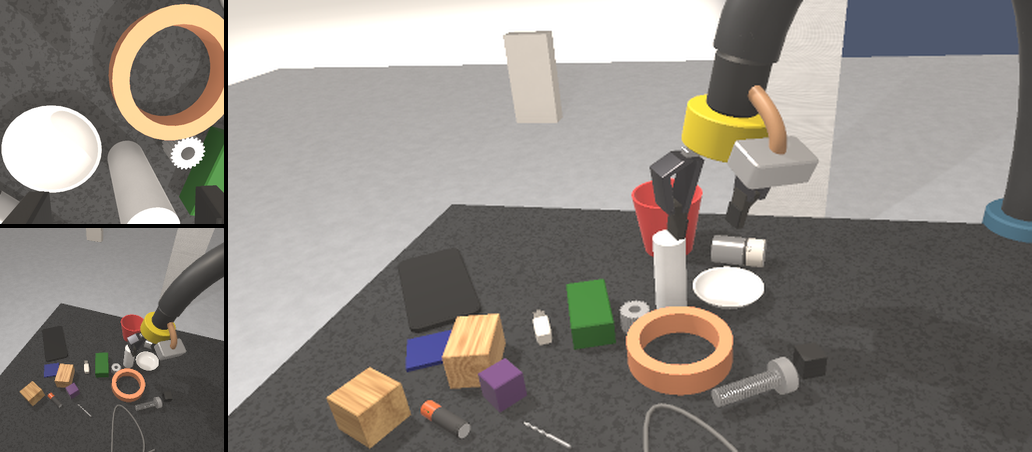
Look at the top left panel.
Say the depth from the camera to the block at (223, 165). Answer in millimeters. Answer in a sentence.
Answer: Along the camera's viewing axis, the block at (223, 165) is 193 mm out.
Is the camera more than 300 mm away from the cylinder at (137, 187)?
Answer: Nope
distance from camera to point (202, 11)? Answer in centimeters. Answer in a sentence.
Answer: Point (202, 11) has a depth from the camera of 15.5 cm.
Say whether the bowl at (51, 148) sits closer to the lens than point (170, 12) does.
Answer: Nope
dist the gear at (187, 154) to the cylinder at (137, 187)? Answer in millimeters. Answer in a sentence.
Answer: As the crow flies, the gear at (187, 154) to the cylinder at (137, 187) is 79 mm.
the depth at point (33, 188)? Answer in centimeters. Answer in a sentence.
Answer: The range from the camera to point (33, 188) is 19.2 cm.
